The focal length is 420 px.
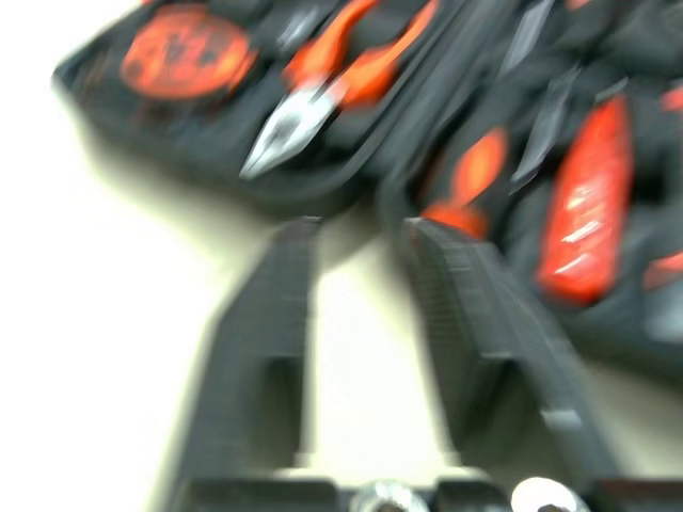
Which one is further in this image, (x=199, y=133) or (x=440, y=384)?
(x=199, y=133)

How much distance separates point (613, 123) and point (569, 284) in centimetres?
8.9

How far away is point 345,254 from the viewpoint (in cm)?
15.6

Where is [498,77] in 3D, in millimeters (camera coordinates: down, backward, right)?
(-80, -188, 72)

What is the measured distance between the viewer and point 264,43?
0.675 feet

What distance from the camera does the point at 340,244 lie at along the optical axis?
0.522 feet

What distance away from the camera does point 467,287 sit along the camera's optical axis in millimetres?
66

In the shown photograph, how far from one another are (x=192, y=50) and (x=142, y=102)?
0.039 meters

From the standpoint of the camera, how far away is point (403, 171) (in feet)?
0.487

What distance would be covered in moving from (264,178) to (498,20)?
0.503 feet

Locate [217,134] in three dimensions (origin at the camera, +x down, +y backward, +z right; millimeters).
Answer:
(-49, -171, -50)

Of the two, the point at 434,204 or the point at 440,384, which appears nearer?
the point at 440,384

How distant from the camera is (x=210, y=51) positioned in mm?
195

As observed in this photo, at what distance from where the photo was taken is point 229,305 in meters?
0.064

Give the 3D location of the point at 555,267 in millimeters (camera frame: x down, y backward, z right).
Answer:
(4, -134, 69)

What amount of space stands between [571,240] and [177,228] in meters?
0.142

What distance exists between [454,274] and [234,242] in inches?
4.24

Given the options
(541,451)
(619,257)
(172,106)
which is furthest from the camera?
(172,106)

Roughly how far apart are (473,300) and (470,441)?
0.024 metres

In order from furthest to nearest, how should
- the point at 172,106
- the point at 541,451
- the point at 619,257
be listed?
the point at 172,106 → the point at 619,257 → the point at 541,451

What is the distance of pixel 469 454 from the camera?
0.070 meters

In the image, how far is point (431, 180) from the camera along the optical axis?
15.8 cm
